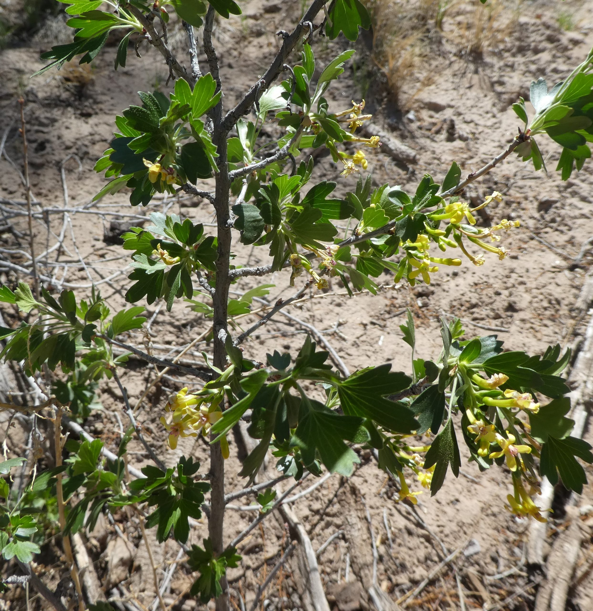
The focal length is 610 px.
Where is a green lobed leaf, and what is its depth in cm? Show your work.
Location: (374, 399)
Edges: (346, 378), (417, 422)
Span in the image = √((417 − 346)² + (422 − 378)²) = 84 px
Real span ≈ 3.9 cm
Depth = focal length × real span ÷ span in the image = 610 × 3.9 ÷ 84 = 28.3 cm
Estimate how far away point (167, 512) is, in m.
0.353
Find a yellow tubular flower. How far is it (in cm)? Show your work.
Location: (523, 503)
Edges: (513, 481), (542, 522)
Span in the image = √((542 − 513)² + (522 − 481)²) = 50 px
Real span ≈ 2.6 cm
Depth = focal length × real span ÷ span in the image = 610 × 2.6 ÷ 50 = 31.7 cm
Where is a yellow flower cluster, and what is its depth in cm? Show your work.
Location: (193, 417)
Edges: (165, 410), (217, 421)
Span in the image = √((217 − 165)² + (421 − 410)²) = 53 px
Real span ≈ 2.7 cm
Depth = focal length × real span ÷ span in the image = 610 × 2.7 ÷ 53 = 31.1 cm
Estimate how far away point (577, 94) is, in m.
0.302
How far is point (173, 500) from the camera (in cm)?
35.6
